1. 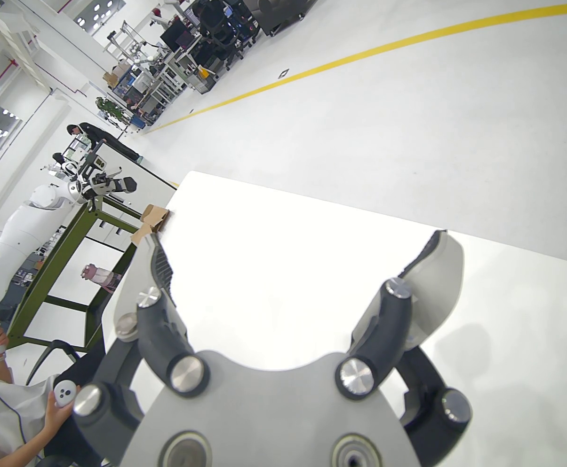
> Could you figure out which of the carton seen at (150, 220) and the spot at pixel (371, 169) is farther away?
the spot at pixel (371, 169)
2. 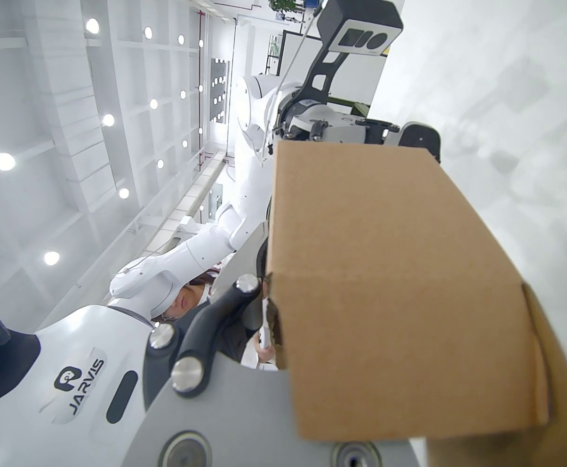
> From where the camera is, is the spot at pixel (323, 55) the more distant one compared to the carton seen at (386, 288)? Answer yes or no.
yes
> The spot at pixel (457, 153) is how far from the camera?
0.8 ft
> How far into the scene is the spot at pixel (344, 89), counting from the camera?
4.2 ft
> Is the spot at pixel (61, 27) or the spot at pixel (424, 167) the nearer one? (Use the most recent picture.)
the spot at pixel (424, 167)
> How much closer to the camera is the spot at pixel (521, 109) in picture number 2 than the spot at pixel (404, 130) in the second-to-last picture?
2.9 ft
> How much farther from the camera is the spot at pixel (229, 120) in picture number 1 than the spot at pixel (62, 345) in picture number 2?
6.9 ft
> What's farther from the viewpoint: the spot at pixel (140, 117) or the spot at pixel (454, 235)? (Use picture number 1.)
the spot at pixel (140, 117)
